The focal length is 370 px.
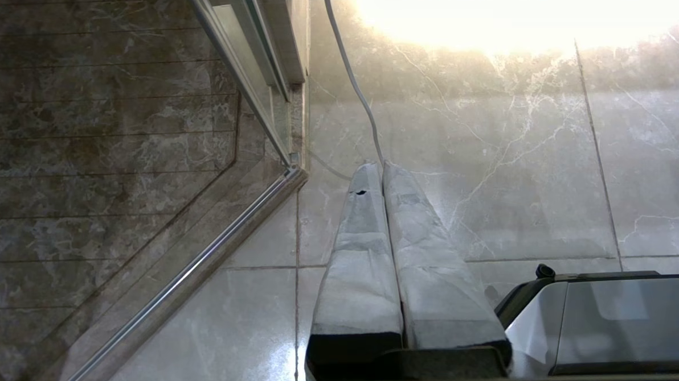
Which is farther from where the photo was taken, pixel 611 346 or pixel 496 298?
pixel 496 298

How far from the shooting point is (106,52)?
2.349 feet

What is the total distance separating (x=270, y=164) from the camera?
0.64 meters

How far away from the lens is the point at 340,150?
680 millimetres

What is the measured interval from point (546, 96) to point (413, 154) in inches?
11.48

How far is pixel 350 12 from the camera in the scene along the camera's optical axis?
0.75m

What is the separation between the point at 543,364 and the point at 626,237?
39.5 centimetres

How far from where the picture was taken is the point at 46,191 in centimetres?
64.0

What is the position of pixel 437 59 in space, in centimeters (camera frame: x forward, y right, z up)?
(72.5, 19.1, 26.0)

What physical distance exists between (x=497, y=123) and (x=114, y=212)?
2.305 feet

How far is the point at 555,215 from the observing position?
647mm

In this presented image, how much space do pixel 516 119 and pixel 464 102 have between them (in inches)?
4.05

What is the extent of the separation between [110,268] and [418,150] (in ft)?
1.85

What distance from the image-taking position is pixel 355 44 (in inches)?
28.89

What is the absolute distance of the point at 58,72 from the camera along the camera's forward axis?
0.71m

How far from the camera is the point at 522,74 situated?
0.72 metres

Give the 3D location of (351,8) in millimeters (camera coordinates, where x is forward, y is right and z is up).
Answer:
(754, 22, 376)

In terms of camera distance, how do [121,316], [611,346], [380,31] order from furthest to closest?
[380,31], [121,316], [611,346]

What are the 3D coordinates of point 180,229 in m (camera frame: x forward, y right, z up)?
(0.623, -0.268, -0.065)

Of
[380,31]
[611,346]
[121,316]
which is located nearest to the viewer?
[611,346]

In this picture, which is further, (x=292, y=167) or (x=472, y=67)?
(x=472, y=67)

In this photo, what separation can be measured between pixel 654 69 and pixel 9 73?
1.26 m

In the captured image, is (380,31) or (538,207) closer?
(538,207)
